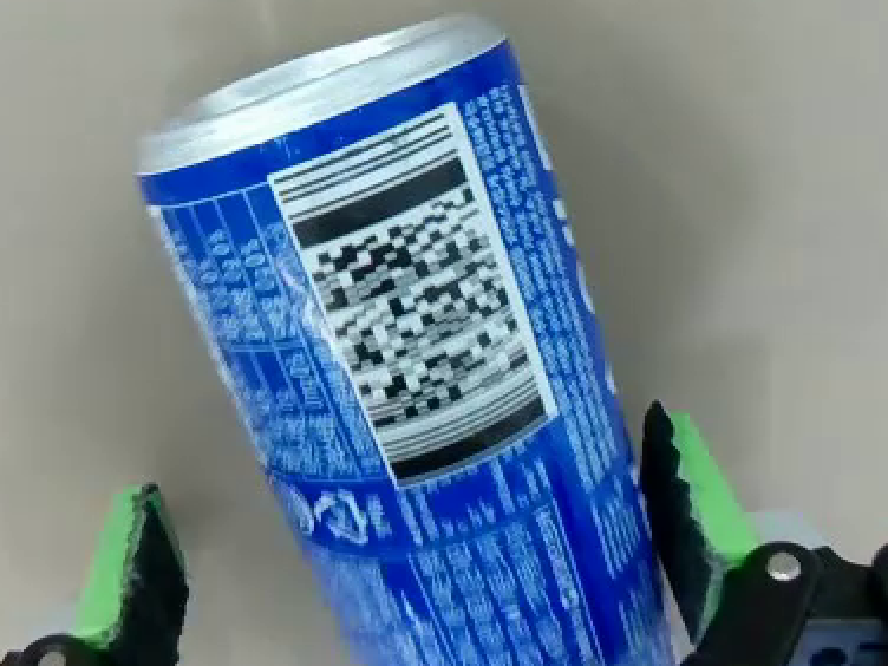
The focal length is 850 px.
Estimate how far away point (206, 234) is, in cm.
10.1
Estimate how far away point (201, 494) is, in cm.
16.0
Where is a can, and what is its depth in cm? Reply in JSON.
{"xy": [357, 209], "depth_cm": 9.7}
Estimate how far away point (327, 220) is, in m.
0.10
